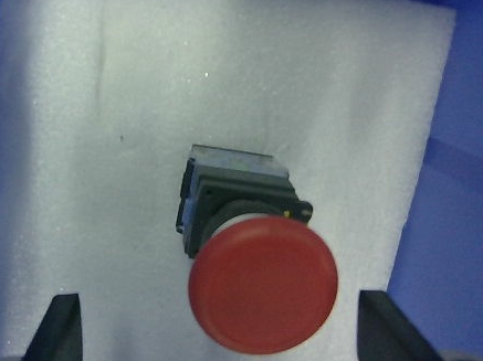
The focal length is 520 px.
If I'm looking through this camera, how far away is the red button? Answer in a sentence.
The camera is 0.128 m from the red button.

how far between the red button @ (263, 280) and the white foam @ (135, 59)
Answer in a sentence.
I'd say 0.105 m.

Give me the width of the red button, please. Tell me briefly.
0.038 m

